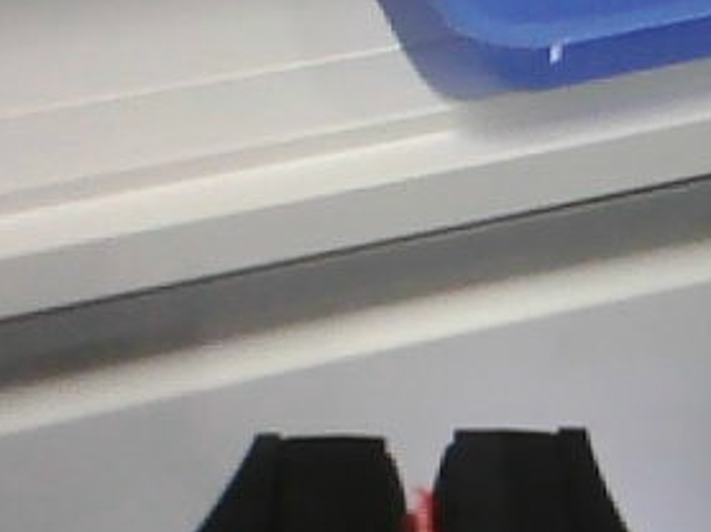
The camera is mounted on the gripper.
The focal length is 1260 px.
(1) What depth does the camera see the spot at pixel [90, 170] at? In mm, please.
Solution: 439 millimetres.
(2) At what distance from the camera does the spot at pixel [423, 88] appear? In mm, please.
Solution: 463 millimetres.
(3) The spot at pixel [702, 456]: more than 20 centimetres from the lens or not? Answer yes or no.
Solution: Yes.
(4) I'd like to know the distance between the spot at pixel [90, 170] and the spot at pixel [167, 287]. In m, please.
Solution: 0.049 metres.
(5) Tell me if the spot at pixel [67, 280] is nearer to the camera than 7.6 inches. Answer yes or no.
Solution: No.
